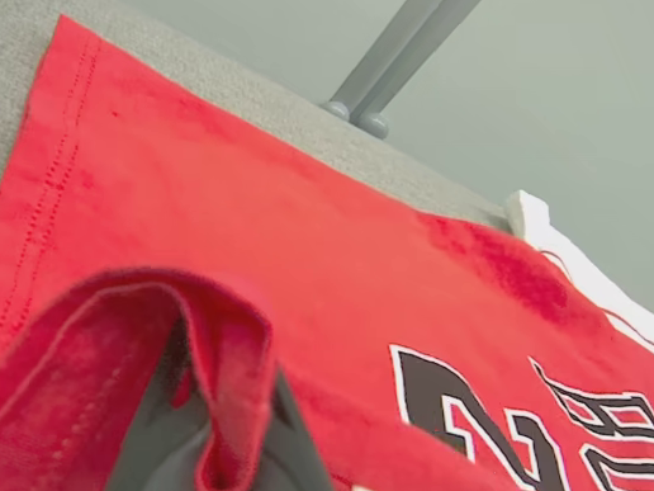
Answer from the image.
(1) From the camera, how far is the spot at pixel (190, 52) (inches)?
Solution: 11.9
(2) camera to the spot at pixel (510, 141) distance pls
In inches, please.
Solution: 29.8
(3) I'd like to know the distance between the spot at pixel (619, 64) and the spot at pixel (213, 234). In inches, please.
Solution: 24.5
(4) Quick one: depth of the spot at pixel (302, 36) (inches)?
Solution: 24.4
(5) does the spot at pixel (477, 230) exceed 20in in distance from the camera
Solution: No
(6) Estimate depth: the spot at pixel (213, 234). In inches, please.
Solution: 8.1
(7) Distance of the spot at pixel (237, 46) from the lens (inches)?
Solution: 24.2
